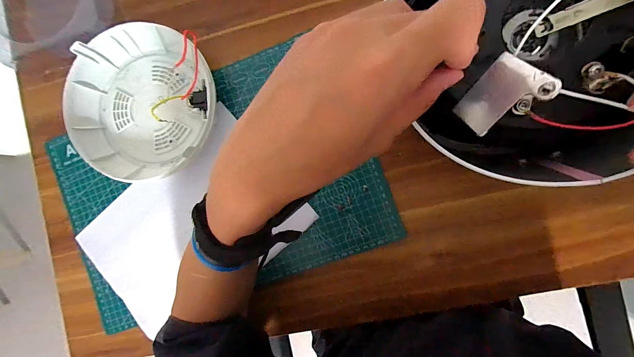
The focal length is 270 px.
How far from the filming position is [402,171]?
34.5 centimetres

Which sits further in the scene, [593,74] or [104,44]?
[104,44]

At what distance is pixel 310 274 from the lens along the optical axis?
35.8 centimetres

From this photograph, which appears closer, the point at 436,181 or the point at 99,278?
the point at 436,181

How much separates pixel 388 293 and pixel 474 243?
0.13 metres

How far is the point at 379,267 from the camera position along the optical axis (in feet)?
1.15

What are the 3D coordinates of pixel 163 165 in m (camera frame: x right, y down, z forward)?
(-0.211, -0.017, 0.366)

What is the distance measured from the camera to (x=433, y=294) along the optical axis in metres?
0.34

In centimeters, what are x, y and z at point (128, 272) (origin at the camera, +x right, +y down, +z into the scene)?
(-27.7, 13.8, 39.1)

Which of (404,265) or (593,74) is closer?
(593,74)

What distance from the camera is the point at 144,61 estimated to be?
37.4 centimetres

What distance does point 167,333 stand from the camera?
0.865 feet

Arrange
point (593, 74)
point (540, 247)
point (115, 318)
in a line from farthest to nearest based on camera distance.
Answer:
point (115, 318) > point (540, 247) > point (593, 74)

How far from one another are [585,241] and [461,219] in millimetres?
145

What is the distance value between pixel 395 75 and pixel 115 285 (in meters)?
0.47

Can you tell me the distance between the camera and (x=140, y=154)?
37.4 cm

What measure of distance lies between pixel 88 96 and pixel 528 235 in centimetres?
60.6

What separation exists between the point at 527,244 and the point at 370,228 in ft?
0.64

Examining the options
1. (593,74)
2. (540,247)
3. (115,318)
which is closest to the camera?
(593,74)

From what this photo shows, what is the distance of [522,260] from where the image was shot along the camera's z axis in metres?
0.33

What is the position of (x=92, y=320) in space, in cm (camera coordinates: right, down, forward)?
(-37.5, 23.6, 44.5)

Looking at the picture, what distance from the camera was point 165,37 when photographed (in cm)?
35.8

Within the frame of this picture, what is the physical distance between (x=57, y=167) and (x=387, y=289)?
1.668 ft
